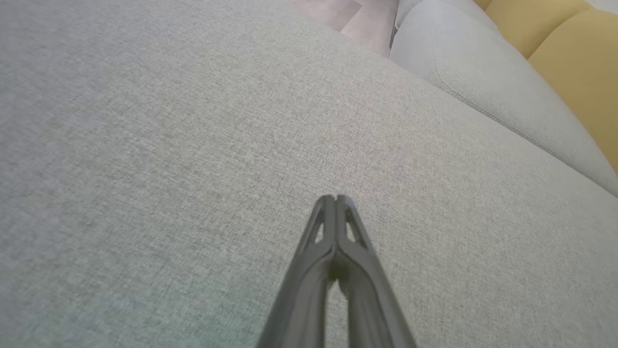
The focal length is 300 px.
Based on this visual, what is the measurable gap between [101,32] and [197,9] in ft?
0.300

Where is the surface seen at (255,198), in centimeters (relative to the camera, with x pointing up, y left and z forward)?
(-1.2, 2.7, 15.3)

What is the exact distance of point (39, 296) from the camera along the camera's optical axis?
10.4cm

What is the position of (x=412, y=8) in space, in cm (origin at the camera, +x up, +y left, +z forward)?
(84.3, -52.6, 146.9)

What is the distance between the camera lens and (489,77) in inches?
24.14

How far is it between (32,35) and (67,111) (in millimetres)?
69

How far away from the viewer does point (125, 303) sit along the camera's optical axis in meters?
0.111

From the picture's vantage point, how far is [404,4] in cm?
180.4

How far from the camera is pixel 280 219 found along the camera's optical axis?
5.90 inches

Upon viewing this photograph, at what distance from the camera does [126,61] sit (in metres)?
0.184

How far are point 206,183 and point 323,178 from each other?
0.212 feet

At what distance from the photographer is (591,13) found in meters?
1.113

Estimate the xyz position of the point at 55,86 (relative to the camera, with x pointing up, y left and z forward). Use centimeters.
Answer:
(4.4, 12.9, 15.6)

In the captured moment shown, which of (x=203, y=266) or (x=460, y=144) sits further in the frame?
(x=460, y=144)

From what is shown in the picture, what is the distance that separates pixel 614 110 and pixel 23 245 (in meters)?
1.210

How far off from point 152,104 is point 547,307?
0.269m

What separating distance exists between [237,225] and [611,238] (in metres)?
0.361

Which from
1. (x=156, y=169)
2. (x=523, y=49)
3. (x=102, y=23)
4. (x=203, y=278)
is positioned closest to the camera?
(x=203, y=278)

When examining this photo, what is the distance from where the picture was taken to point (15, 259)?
10.7 cm

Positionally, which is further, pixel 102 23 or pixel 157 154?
pixel 102 23

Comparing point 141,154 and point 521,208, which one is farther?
point 521,208

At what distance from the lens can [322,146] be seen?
19.3 centimetres

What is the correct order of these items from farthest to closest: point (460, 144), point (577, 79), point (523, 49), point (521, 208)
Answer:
point (523, 49) > point (577, 79) > point (460, 144) > point (521, 208)
